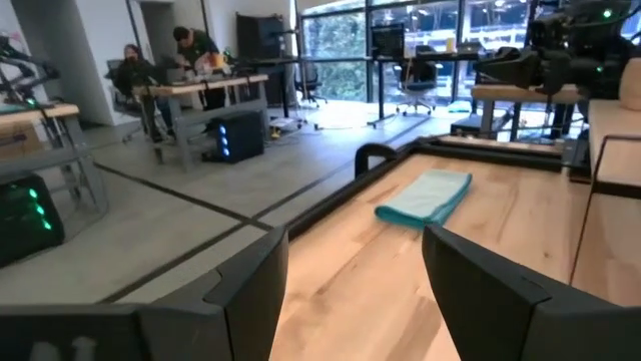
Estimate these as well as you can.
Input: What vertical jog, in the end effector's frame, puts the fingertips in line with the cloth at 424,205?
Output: down: 150 mm
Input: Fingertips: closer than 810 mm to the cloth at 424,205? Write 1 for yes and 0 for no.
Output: 1
